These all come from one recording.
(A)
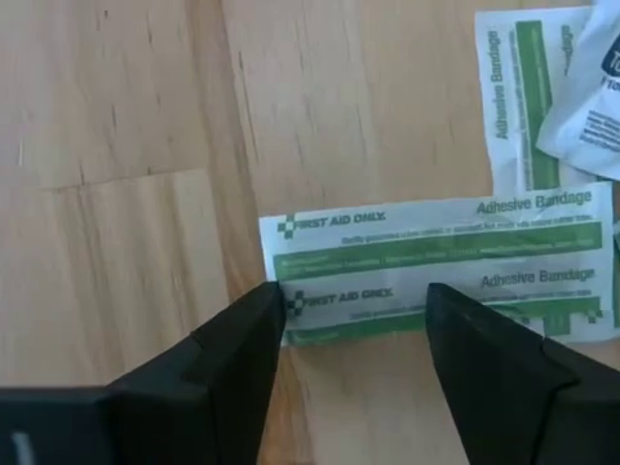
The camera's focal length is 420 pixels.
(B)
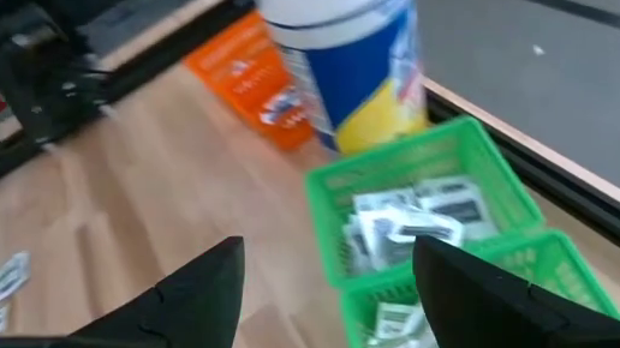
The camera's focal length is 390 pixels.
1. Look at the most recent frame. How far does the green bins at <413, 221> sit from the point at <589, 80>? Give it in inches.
58.9 in
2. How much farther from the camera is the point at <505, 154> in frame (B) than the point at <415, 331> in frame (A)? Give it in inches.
9.9 in
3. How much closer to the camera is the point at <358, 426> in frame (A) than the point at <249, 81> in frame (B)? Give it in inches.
15.2 in
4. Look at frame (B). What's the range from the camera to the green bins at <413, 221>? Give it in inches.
12.2 in
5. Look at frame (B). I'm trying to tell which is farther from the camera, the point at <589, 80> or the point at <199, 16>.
The point at <589, 80>
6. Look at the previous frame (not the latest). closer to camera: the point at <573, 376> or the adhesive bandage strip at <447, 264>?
The point at <573, 376>
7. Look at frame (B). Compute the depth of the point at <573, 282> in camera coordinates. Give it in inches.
9.6 in
